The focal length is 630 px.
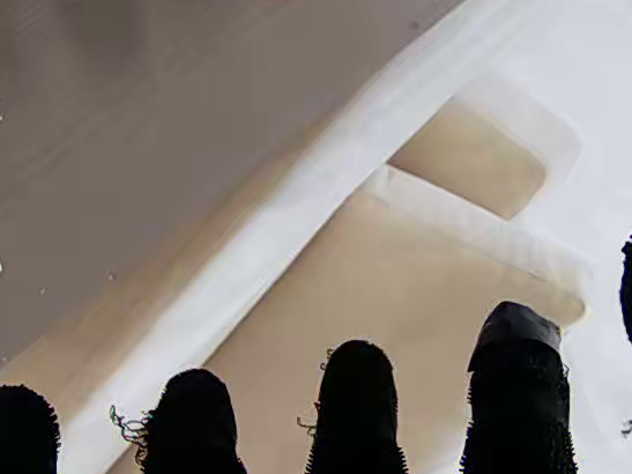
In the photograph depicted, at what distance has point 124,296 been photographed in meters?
0.557

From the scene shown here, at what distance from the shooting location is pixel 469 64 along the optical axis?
591 mm

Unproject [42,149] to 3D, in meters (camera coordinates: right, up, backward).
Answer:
(-0.111, 0.036, -0.258)

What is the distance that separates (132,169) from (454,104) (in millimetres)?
348

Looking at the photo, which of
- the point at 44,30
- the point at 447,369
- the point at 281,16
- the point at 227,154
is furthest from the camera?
the point at 447,369

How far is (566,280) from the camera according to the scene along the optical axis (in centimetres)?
54.7

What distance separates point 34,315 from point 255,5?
251mm

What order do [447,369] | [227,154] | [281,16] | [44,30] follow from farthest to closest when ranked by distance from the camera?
[447,369] → [227,154] → [281,16] → [44,30]

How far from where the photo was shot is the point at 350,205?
577mm

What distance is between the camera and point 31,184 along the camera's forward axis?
27.7cm

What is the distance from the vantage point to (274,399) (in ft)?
1.817

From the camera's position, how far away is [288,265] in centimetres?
57.3

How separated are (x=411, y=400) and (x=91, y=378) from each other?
10.85 inches

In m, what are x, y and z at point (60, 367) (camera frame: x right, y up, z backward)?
(-0.218, -0.110, -0.555)

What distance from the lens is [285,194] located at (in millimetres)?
577

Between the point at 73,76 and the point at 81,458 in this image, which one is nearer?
the point at 73,76

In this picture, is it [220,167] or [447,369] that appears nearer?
[220,167]

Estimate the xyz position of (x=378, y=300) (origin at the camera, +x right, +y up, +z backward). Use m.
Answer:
(0.055, -0.054, -0.558)

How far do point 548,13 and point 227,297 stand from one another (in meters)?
0.416

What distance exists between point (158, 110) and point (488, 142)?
36.1 cm

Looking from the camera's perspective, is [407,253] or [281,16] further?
[407,253]

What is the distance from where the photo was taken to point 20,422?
10.2 centimetres

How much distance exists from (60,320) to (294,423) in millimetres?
210
